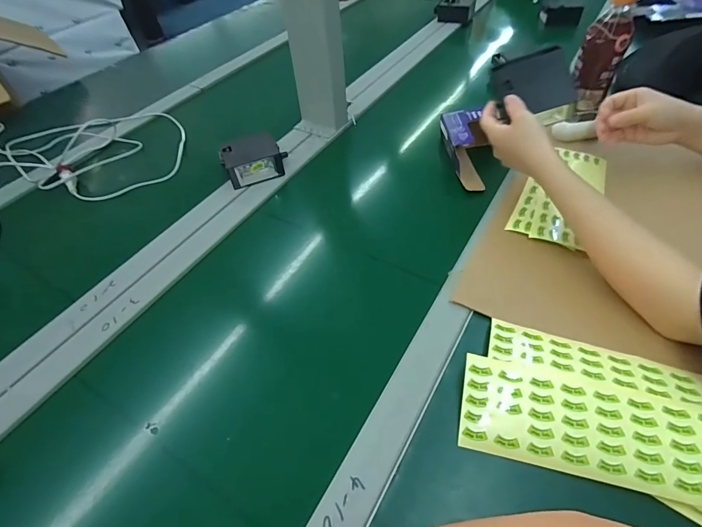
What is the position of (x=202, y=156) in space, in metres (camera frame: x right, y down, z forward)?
(-0.400, -0.288, 1.044)

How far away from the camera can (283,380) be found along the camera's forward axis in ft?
4.131

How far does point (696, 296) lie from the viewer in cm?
34.6

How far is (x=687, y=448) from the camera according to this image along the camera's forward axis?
1.017 ft

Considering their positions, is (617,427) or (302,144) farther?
(302,144)

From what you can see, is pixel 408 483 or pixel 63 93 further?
pixel 63 93

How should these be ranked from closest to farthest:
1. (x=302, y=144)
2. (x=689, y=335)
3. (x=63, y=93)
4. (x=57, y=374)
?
(x=689, y=335) → (x=57, y=374) → (x=302, y=144) → (x=63, y=93)

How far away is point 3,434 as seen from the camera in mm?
384

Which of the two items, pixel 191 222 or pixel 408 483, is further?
pixel 191 222

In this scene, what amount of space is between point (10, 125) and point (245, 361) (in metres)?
0.860

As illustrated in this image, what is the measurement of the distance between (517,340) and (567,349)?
4.8 cm

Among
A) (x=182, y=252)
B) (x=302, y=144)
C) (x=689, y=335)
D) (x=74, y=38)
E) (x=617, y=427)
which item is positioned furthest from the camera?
(x=74, y=38)

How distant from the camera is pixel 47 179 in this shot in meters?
0.678

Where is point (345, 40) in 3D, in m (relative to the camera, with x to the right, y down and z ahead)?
(-0.034, -1.383, 2.400)

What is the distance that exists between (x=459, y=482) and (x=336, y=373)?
0.989 metres

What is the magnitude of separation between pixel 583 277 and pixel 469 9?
916mm

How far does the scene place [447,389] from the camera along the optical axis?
0.372m

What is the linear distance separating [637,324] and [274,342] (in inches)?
40.37

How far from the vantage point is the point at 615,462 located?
31.4 cm

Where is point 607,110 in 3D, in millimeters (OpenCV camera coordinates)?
(360, -215, 544)

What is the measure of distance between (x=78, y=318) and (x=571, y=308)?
1.904 ft

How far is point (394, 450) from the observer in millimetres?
343

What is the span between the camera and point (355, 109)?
2.460 ft
